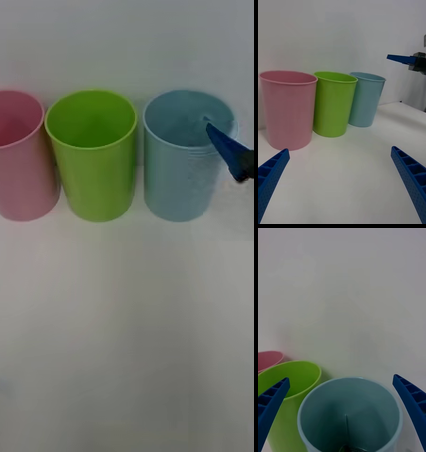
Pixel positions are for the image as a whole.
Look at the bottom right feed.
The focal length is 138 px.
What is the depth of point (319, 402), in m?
0.28
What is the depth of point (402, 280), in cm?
21.3
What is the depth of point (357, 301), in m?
0.27
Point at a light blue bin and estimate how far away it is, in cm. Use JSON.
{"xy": [348, 410], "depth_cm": 31.1}
